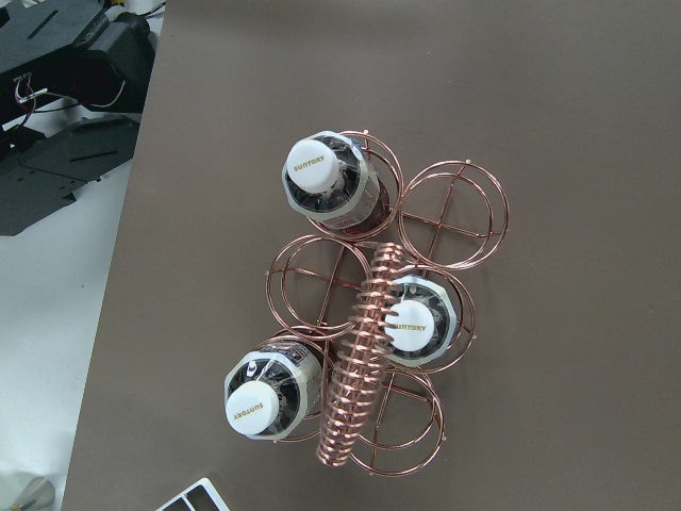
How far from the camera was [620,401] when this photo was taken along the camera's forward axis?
499 millimetres

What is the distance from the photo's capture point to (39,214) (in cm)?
63.1

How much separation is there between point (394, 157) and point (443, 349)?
23.4 centimetres

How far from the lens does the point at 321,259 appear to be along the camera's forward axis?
524 millimetres

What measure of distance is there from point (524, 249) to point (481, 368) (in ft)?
0.43

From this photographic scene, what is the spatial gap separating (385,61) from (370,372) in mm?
352

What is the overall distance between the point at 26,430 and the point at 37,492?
8.2cm

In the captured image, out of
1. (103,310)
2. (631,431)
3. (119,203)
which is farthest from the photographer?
(119,203)

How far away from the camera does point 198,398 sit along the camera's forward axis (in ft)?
1.76

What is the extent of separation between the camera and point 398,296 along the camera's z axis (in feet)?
1.11

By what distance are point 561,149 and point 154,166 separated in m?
0.43

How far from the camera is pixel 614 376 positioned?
499mm

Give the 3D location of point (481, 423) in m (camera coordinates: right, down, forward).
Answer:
(0.145, 0.170, 0.511)

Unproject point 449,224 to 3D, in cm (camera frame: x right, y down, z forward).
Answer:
(11.2, -3.6, 51.2)

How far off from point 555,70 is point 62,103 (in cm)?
58.5

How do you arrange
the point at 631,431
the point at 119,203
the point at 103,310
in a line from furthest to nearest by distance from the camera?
the point at 119,203 → the point at 103,310 → the point at 631,431

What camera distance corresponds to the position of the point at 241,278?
0.53 meters

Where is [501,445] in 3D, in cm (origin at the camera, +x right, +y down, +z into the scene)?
(16.5, 19.3, 50.9)

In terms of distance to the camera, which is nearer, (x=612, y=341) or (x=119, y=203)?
(x=612, y=341)

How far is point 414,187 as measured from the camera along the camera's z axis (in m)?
0.52

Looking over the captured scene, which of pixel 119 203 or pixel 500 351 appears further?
pixel 119 203

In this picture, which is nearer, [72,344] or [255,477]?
[255,477]

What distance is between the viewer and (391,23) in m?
0.52
